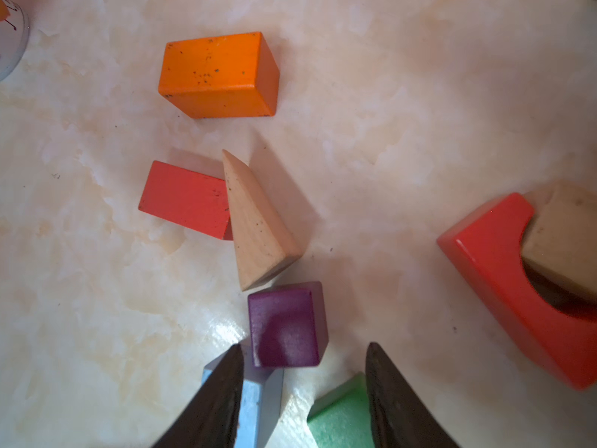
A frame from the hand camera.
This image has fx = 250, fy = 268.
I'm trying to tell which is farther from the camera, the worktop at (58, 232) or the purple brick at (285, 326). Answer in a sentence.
The worktop lies farther out.
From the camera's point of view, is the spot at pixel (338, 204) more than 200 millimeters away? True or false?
false
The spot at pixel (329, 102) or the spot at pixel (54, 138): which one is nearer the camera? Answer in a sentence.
The nearer one is the spot at pixel (329, 102).
